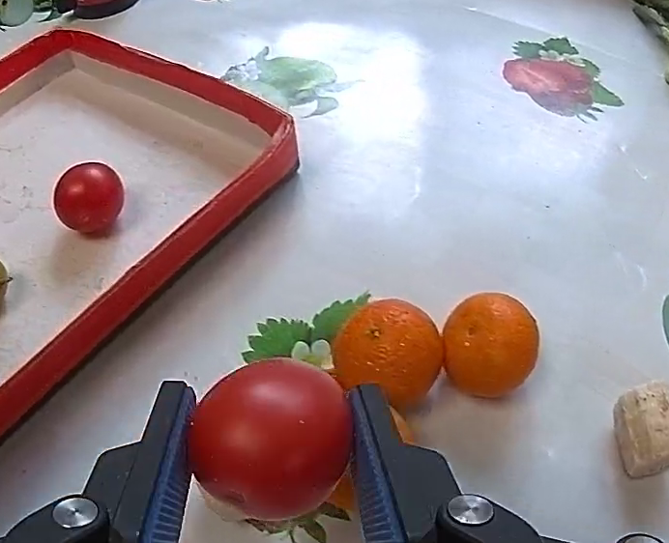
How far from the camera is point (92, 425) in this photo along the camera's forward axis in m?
0.197

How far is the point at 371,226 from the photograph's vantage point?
10.02 inches

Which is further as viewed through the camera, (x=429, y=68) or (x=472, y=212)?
(x=429, y=68)

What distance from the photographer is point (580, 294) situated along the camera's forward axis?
0.754 ft

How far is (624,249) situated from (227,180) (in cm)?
18.5

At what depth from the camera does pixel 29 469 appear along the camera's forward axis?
185 mm

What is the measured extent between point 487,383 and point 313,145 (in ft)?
0.504

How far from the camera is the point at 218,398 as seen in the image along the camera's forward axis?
0.108 m

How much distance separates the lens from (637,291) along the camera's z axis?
0.230 m

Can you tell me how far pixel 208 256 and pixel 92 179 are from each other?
0.061 metres

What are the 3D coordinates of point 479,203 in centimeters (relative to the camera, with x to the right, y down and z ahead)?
(6.6, -3.0, 26.2)

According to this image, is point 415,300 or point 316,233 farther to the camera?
point 316,233

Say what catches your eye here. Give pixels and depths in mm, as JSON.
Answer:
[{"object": "red tomato", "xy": [272, 439], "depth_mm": 102}, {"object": "table", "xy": [446, 161], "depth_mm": 280}]

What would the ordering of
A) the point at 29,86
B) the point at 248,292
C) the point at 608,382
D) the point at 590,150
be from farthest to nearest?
the point at 29,86 > the point at 590,150 > the point at 248,292 > the point at 608,382

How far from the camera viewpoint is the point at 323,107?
1.012 ft

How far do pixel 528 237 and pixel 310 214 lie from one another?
0.096 meters

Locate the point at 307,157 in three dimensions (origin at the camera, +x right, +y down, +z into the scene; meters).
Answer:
(-0.012, -0.055, 0.284)

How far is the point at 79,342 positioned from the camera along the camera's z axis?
0.641 feet
